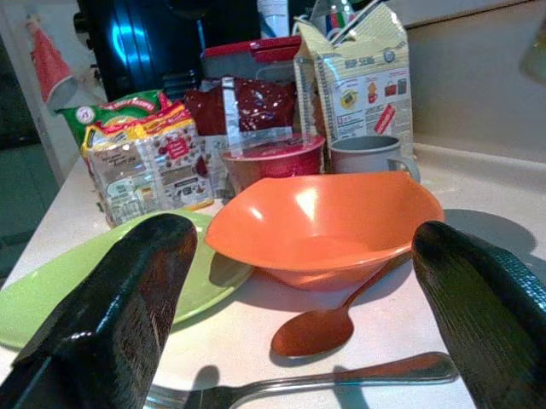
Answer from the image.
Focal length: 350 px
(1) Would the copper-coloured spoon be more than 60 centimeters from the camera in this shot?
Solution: Nope.
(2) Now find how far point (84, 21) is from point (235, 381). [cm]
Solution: About 57.7 centimeters.
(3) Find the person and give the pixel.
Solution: I don't see any person in this image.
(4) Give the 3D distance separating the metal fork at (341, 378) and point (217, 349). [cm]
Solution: roughly 8.3 centimeters
